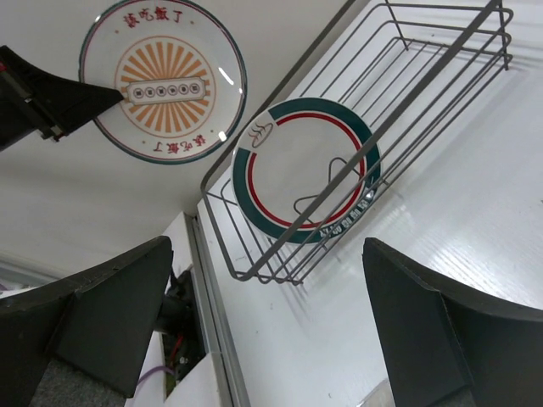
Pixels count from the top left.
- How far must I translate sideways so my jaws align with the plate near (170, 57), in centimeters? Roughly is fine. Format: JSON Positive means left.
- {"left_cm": 13}
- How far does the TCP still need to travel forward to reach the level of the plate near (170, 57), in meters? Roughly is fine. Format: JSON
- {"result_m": 0.32}
